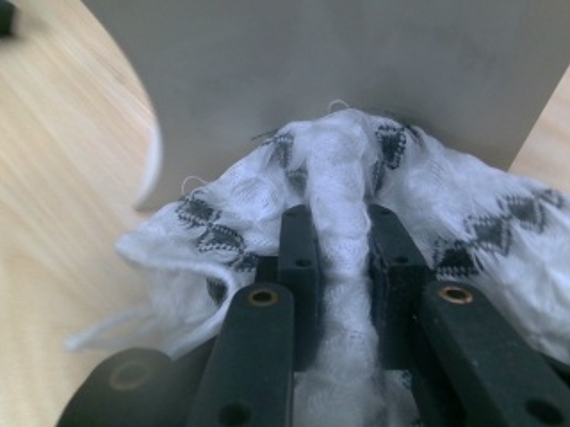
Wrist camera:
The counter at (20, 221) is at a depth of 15.5 centimeters.
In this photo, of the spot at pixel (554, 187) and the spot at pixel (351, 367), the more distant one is the spot at pixel (554, 187).
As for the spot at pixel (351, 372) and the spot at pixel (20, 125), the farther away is the spot at pixel (20, 125).
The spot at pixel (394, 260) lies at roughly 7.4 centimeters from the camera.
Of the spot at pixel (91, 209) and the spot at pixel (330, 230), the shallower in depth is the spot at pixel (330, 230).
